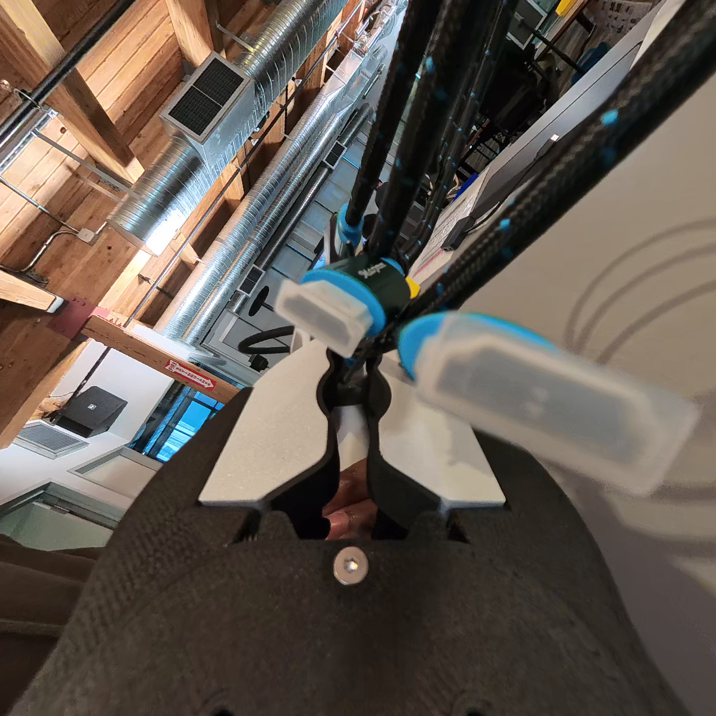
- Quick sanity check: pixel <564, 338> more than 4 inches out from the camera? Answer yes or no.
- yes
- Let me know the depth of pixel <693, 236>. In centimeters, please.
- 16.6 centimeters
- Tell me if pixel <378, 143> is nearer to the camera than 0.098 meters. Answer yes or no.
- yes
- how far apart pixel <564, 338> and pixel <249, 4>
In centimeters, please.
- 471.4 centimeters
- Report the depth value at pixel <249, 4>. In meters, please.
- 3.039 meters
